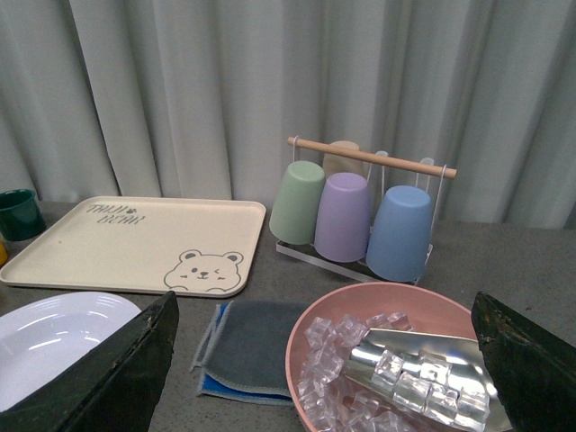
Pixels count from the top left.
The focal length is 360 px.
With respect to the image's vertical axis, is the rack @ x=374, y=157 displaced down or up from the metal scoop @ x=424, y=355?
up
To line up with the rack @ x=374, y=157, does the gripper go right or left?
right
Does the metal scoop @ x=424, y=355 appear to the right of the jaws?
yes
